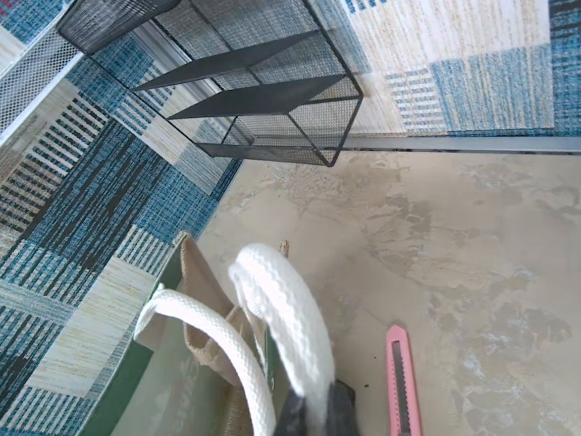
- Note to self: check how much farther pixel (x=87, y=157) is from the camera than pixel (x=527, y=120).
- 25.2 cm.
- Does pixel (x=429, y=32) appear deeper in the image than pixel (x=184, y=102)? Yes or no?
- No.
- What distance separates pixel (x=519, y=177) from the camera?
- 37.8 cm.
- Which is the more distant of pixel (x=364, y=355) and pixel (x=155, y=49)?
- Pixel (x=155, y=49).
- Find the distance between pixel (x=184, y=102) and pixel (x=364, y=355).
- 62.7 cm.
